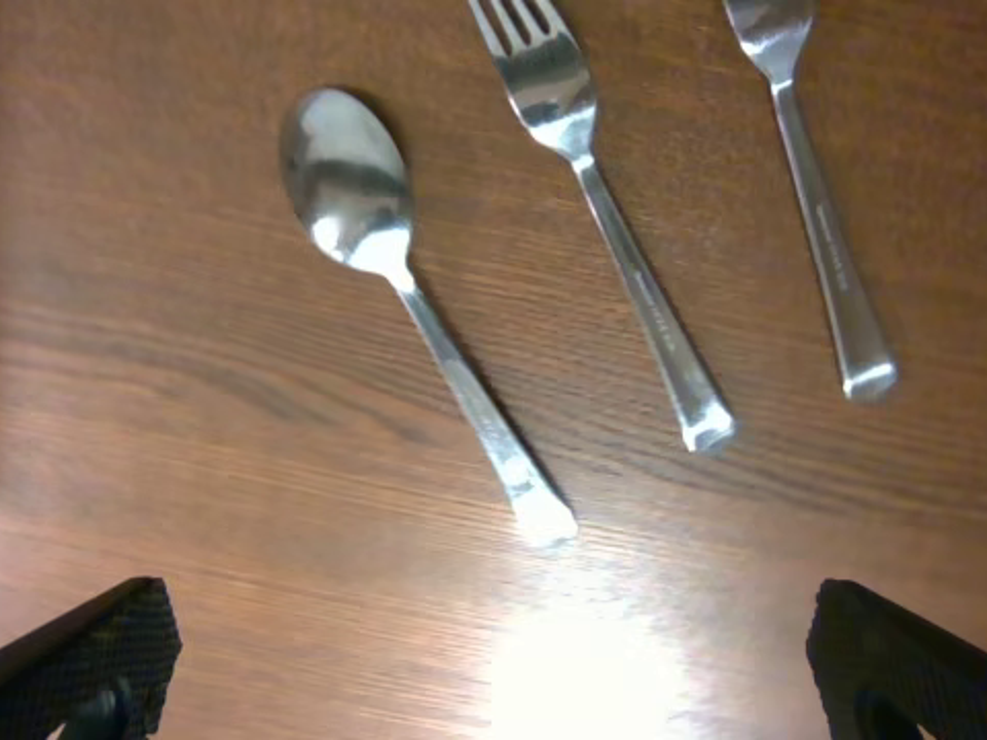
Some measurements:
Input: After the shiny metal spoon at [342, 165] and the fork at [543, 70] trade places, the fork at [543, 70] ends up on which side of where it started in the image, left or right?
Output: left
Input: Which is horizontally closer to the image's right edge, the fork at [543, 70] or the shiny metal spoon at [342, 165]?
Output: the fork
